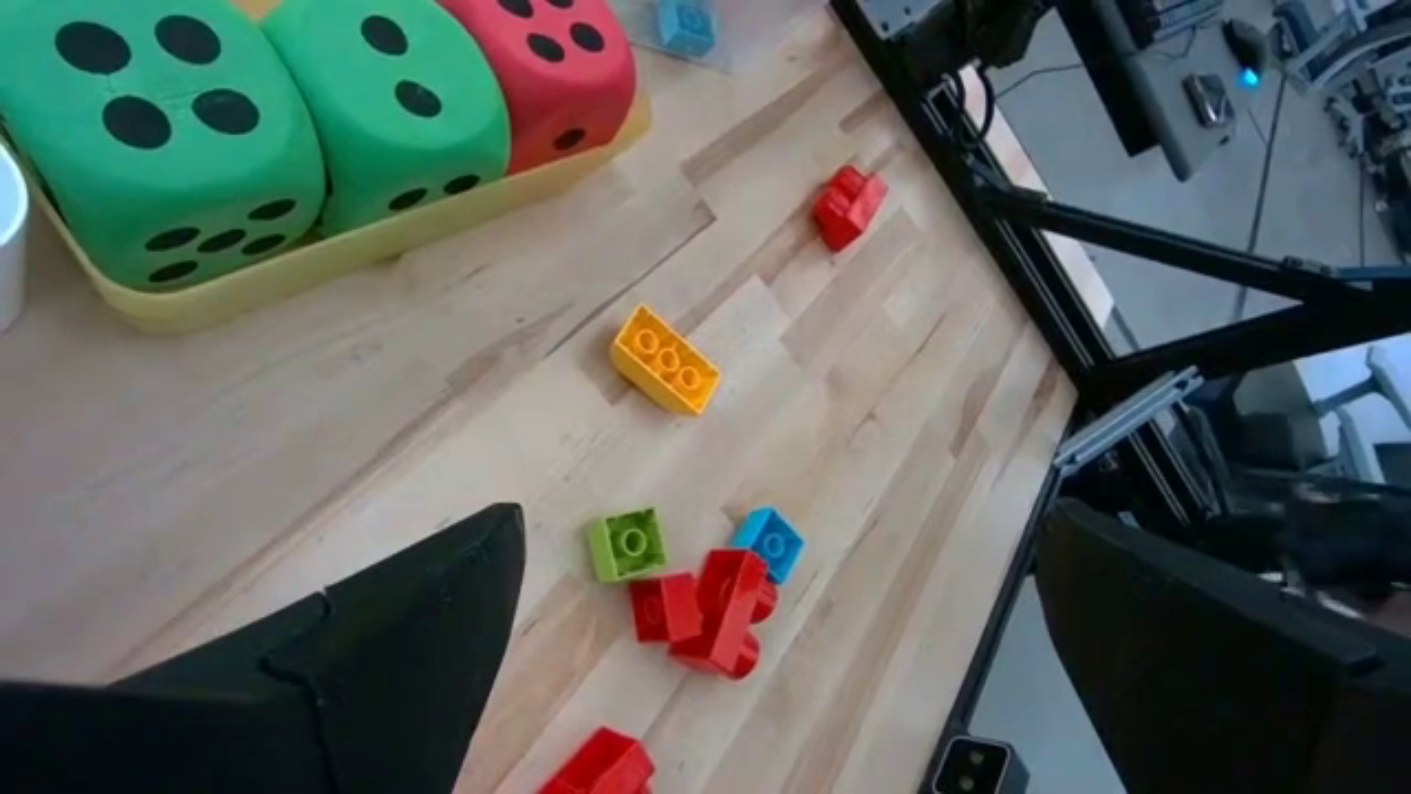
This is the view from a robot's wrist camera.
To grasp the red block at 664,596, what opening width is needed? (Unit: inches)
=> 1.3 inches.
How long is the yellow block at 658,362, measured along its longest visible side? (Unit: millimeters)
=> 62 millimeters.
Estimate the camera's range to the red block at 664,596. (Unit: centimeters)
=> 35.1 centimeters.
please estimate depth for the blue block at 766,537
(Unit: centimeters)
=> 40.8 centimeters.
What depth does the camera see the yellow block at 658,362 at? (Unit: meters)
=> 0.392 meters.
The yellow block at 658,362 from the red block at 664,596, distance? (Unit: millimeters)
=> 124 millimeters.
